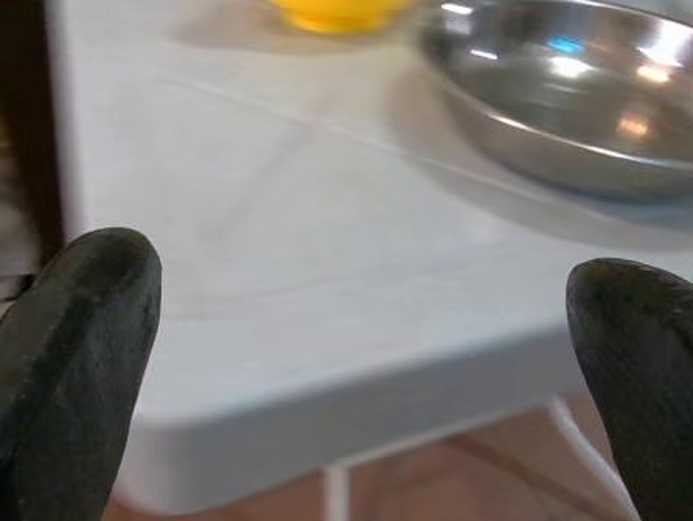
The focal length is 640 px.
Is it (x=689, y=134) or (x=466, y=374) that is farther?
(x=689, y=134)

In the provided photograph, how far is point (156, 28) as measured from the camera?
0.346 meters

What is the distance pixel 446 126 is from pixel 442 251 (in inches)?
3.30

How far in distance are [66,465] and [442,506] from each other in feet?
2.974

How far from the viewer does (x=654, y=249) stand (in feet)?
0.722

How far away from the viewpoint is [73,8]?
0.364 meters

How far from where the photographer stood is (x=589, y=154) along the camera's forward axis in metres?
0.219

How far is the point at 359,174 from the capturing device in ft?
0.799

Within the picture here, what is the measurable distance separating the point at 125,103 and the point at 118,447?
226 mm

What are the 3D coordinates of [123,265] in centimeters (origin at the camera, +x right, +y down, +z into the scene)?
(-3.0, 0.1, 8.6)

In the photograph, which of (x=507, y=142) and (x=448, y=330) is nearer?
(x=448, y=330)

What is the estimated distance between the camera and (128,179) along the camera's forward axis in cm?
23.3

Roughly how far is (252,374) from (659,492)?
109mm

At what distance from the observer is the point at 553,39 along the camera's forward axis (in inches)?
12.54

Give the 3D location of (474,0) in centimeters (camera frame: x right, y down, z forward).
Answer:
(6.3, -12.7, 30.7)

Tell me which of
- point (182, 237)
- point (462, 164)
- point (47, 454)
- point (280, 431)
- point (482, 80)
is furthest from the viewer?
point (482, 80)

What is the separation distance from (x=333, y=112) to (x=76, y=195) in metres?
0.115

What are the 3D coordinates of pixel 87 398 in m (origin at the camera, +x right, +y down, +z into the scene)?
(-0.029, 0.015, 0.071)

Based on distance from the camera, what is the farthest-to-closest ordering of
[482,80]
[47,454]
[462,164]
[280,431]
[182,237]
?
[482,80] → [462,164] → [182,237] → [280,431] → [47,454]

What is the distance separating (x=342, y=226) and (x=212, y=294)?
0.176 ft

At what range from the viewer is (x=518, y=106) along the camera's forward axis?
292mm

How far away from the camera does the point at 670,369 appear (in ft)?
0.248
